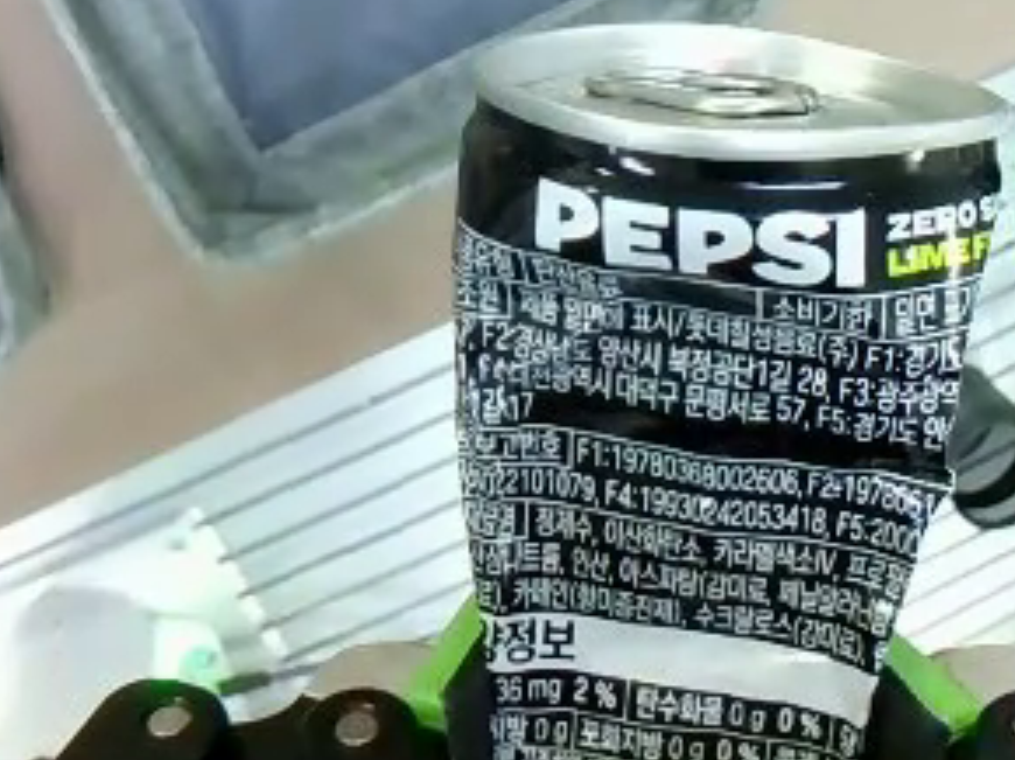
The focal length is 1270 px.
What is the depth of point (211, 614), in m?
0.804
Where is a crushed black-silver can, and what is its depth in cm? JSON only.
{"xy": [722, 429], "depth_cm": 10.3}
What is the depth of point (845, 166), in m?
0.097
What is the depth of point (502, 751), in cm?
11.6
